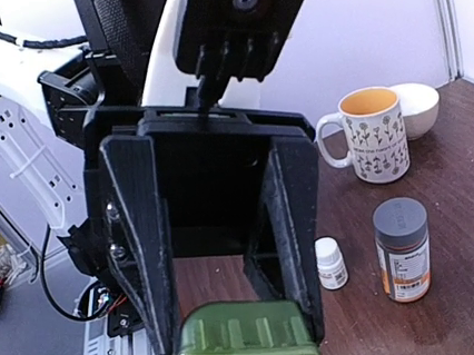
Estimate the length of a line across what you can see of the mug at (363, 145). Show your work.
Physical span ≈ 13.3 cm
Edge pixels: (351, 93), (372, 182)
Span in pixels = sqrt((372 - 351)^2 + (182 - 93)^2) = 91 px
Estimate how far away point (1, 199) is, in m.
0.651
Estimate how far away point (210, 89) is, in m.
0.140
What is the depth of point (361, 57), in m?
0.667
